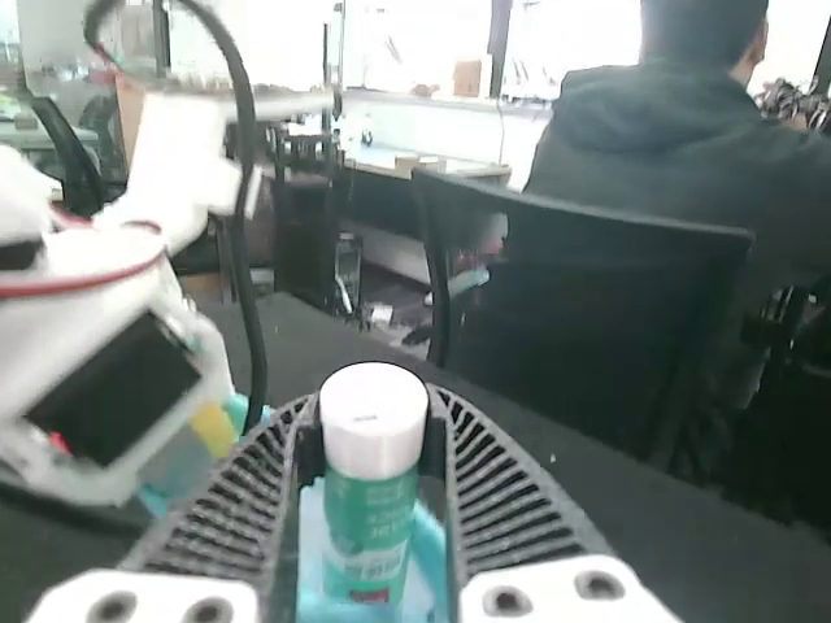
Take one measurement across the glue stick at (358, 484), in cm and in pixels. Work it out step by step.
Physical size ≈ 1.9 cm
Edges: (325, 484), (417, 484)
Size in pixels = 417 − 325 = 92 px
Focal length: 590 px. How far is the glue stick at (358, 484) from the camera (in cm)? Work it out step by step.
Distance from the camera = focal length × physical size ÷ size in pixels = 590 × 1.9 ÷ 92 = 12.2 cm
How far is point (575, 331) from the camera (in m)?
0.703
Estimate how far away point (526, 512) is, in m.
0.091
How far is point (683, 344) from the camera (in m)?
0.651
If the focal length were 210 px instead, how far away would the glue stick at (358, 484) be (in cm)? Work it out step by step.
Distance from the camera = focal length × physical size ÷ size in pixels = 210 × 1.9 ÷ 92 = 4.3 cm
